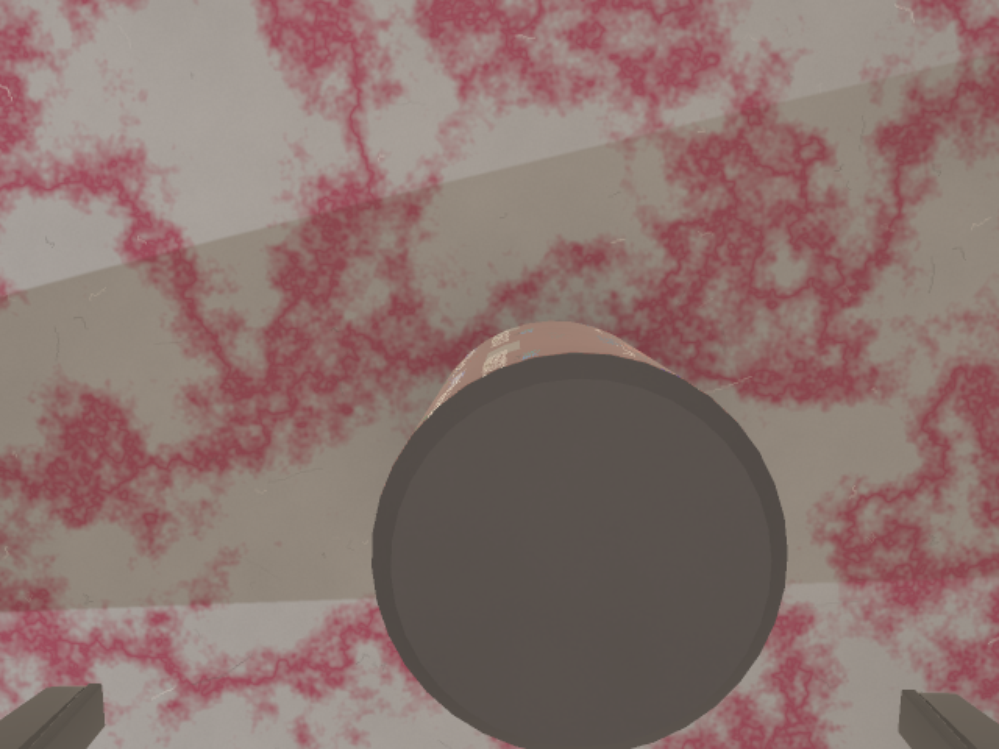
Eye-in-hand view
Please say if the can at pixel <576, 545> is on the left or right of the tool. I'd say right.
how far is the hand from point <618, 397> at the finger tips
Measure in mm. Point <618, 397> is 57 mm away.
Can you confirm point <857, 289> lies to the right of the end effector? yep
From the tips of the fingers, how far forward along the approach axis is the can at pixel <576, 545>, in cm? Roughly 4.2 cm ahead of the tips.
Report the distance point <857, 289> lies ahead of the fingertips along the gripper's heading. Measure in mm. Estimated 153 mm.
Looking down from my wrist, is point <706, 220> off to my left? nope
